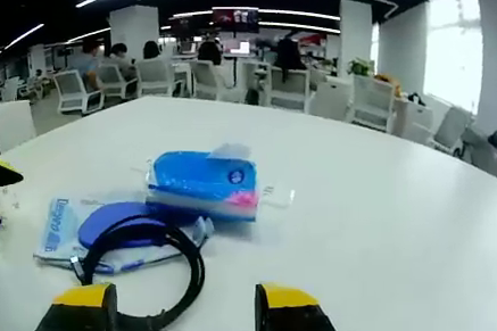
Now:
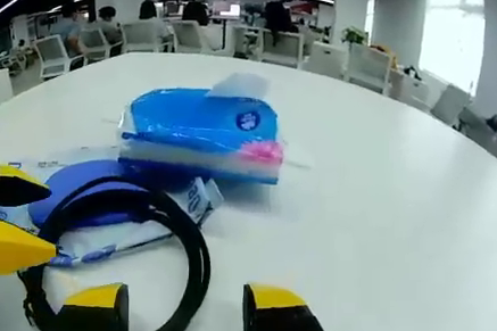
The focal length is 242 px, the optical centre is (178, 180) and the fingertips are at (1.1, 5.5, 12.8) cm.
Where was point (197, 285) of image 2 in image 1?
[195, 285]
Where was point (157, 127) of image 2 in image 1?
[172, 181]
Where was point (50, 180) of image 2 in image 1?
[92, 215]
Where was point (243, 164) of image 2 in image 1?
[231, 208]
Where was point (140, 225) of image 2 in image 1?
[160, 247]
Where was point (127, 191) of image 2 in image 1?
[151, 225]
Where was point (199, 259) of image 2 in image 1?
[198, 270]
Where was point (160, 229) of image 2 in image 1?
[173, 250]
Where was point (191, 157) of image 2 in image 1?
[195, 203]
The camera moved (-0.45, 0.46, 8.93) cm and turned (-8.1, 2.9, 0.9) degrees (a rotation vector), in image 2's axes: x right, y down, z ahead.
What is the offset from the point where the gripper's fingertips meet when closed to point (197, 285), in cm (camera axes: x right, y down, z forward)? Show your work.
Match in image 1: (195, 285)
Lens distortion: too large to triangulate
Depth by eye: about 13.1 cm
Right of the camera: about 1.1 cm
Down from the camera: about 6.1 cm
Offset = (right, down, depth) - fingertips = (1.1, 6.1, 13.1) - (1.1, 5.5, 12.8) = (0.0, 0.6, 0.3) cm
Between the fingers? yes
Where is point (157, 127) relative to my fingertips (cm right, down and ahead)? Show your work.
Match in image 1: (172, 181)
Lens distortion: small
With the camera's turn undone = (172, 181) rotated by (8.1, -2.9, -0.9) degrees = (159, 147)
Disparity in y = 147 - 127 = 20 px
Pixels from centre = 147 - 180 = -33 px
Depth = (focal length * move down - pixels from centre * move ahead) / disparity = (242 * 0.46 - (-33) * 8.93) / 20 = (111.32 - (-294.69)) / 20 = 406.01 / 20 = 20.3 cm
Right of the camera = (x - centre x) * depth / focal length = (157 - 178) * 20.3 / 242 = -1.8 cm
Down from the camera = (y - centre y) * depth / focal length = (127 - 180) * 20.3 / 242 = -4.4 cm
Offset = (right, down, depth) - fingertips = (-1.8, -4.4, 20.3) - (1.1, 5.5, 12.8) = (-2.9, -9.9, 7.5) cm
Between the fingers? no
